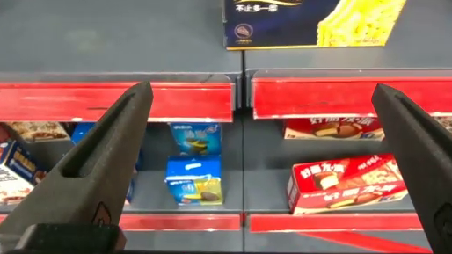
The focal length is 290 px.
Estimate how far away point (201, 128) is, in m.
0.585
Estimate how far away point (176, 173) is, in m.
0.501
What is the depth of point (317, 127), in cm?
64.9
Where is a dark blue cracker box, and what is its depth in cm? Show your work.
Position in the image: (193, 176)
Opposite edges: (165, 181), (221, 180)
Apparent span = √((221 - 165)² + (181 - 180)²) = 56 px
Physical span ≈ 9.6 cm
Distance = focal length · physical span / apparent span = 290 · 9.6 / 56 = 49.7 cm
